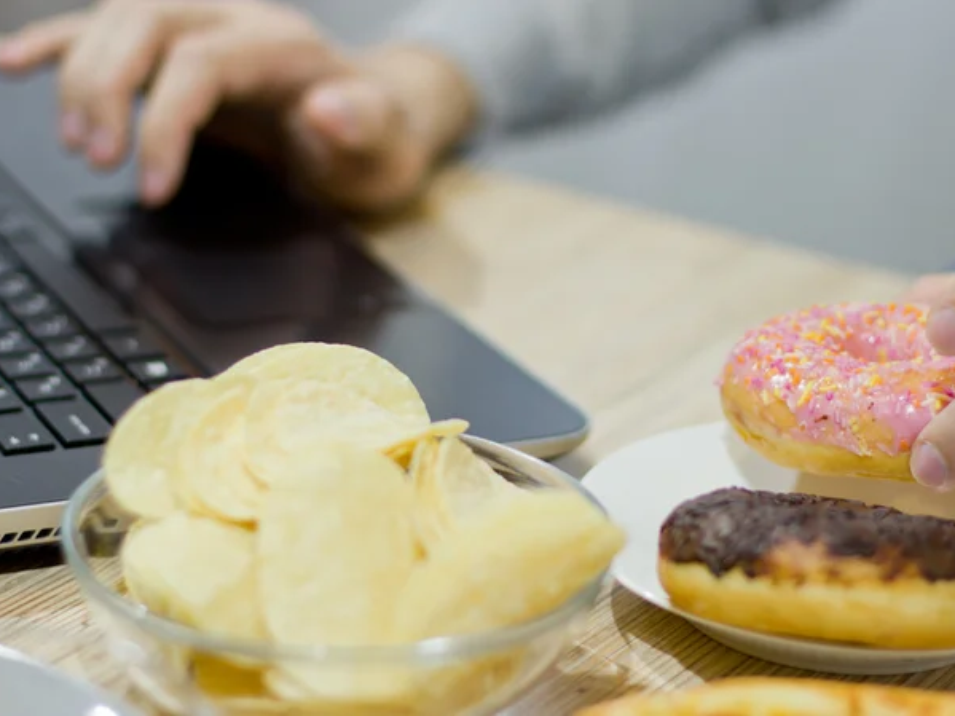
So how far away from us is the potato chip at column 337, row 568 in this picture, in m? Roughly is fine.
0.47 meters
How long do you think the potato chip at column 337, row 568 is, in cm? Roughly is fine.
6 centimeters
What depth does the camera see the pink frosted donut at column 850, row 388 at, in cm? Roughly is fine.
59 centimeters
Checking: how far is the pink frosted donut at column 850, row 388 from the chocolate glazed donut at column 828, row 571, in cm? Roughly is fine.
9 centimeters
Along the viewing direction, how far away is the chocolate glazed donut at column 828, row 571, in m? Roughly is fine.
0.51 meters
